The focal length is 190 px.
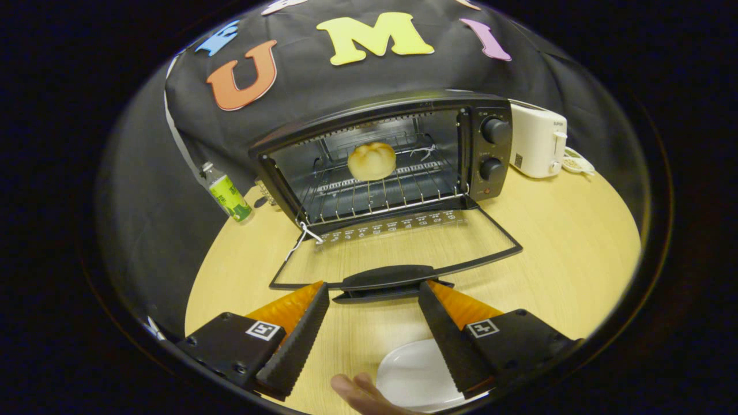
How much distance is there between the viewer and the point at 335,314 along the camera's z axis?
199 mm

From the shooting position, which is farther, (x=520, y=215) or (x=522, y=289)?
(x=520, y=215)

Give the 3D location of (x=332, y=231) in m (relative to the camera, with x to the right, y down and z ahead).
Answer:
(-0.069, 0.032, 0.315)

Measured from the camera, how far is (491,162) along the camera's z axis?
205 millimetres

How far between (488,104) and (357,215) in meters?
0.249

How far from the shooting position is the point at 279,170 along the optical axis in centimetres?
21.1

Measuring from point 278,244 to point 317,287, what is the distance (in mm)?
240

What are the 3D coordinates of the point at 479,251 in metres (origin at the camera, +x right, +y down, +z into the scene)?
(0.140, 0.054, 0.217)

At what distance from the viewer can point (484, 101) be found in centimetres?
14.6

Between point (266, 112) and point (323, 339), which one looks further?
point (266, 112)

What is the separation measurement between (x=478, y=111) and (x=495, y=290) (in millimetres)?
236

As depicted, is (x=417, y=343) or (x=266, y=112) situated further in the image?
(x=266, y=112)

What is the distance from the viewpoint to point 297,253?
0.292m

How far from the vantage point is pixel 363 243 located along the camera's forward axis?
0.914ft

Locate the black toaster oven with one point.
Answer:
(392, 161)

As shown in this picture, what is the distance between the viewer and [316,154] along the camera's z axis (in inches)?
14.41

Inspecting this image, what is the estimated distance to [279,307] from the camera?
9.5 centimetres

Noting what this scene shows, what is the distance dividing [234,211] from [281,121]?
1.148 feet
